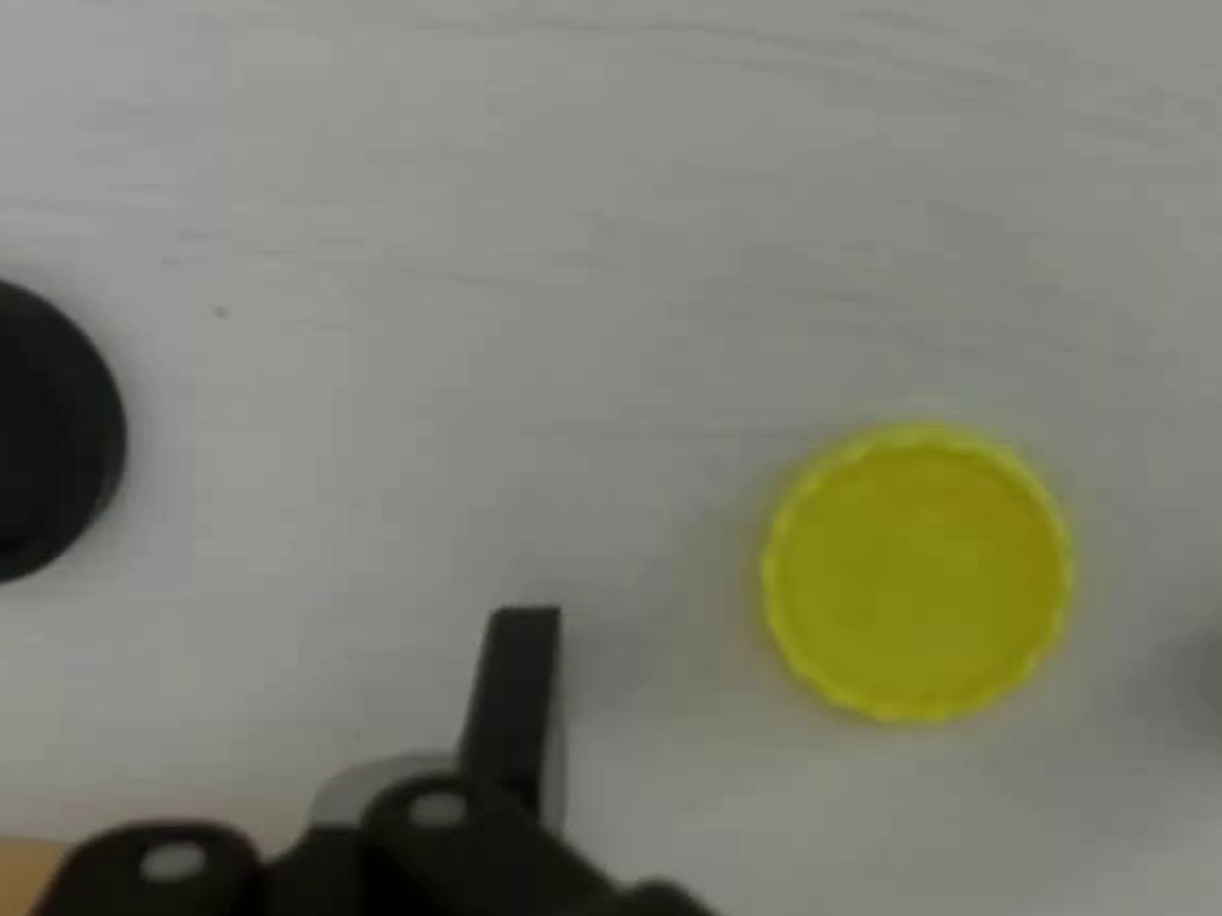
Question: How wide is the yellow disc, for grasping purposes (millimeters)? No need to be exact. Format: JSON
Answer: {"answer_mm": 32}

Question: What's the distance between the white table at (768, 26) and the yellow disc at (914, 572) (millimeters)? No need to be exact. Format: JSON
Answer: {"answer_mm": 57}

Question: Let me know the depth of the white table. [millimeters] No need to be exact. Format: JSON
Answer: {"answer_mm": 148}

